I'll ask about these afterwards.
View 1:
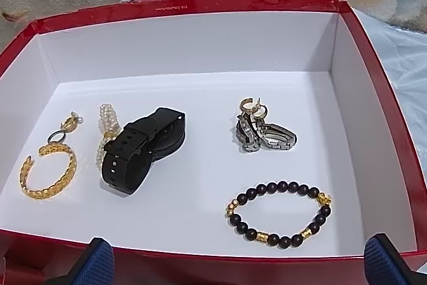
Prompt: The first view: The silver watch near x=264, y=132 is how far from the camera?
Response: It's roughly 29.2 cm from the lens.

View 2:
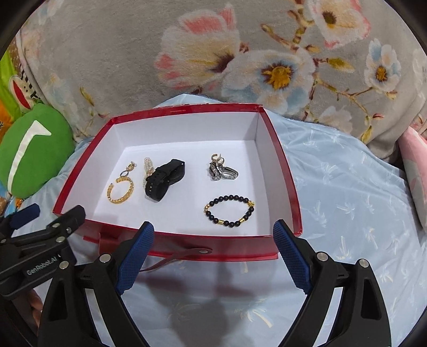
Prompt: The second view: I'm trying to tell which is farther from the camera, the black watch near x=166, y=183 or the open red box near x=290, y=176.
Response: The black watch is more distant.

